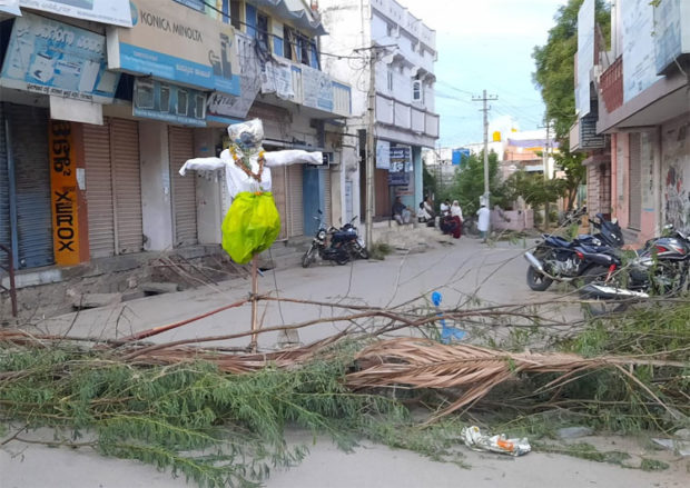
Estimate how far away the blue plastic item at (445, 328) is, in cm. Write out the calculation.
Opposite edges: (432, 292), (461, 340)
True size ≈ 41.8 cm
Apparent size = √((461 - 432)² + (340 - 292)²) = 56 px
Focal length ≈ 670 px
Distance = focal length · true size / apparent size = 670 · 41.8 / 56 = 500.1 cm
